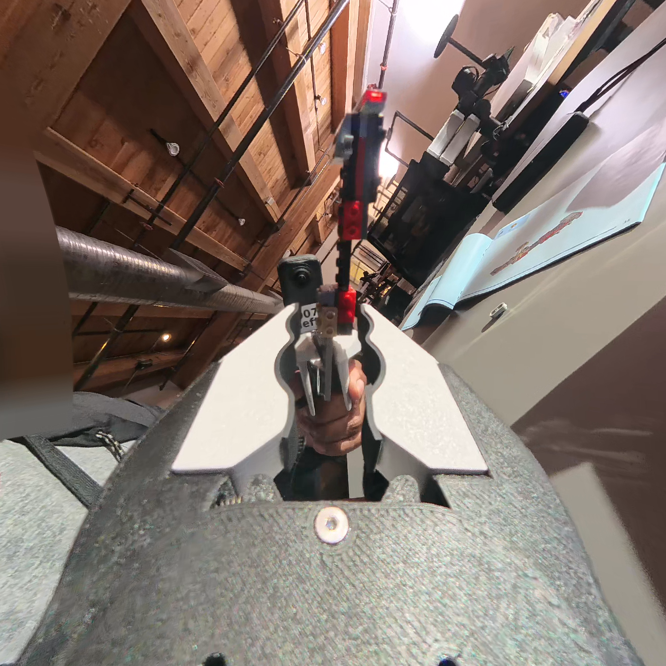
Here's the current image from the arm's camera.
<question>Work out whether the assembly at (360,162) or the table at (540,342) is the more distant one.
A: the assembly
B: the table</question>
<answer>B</answer>
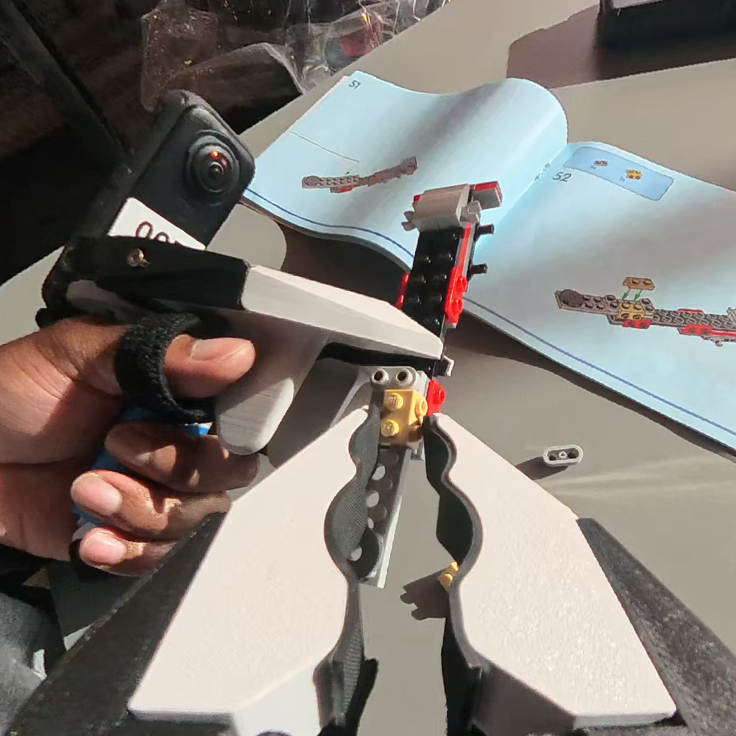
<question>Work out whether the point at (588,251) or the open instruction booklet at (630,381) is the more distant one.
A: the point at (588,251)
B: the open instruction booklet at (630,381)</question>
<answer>A</answer>
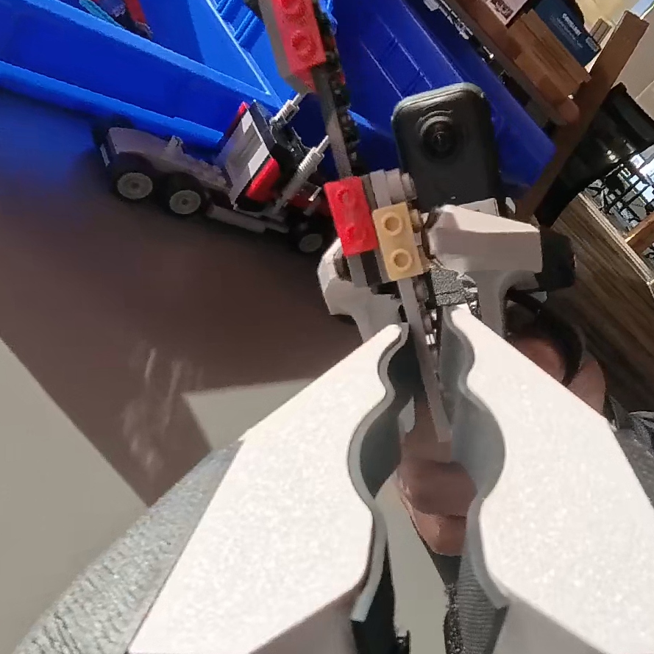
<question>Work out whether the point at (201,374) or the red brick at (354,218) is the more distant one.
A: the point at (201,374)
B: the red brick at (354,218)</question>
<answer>A</answer>
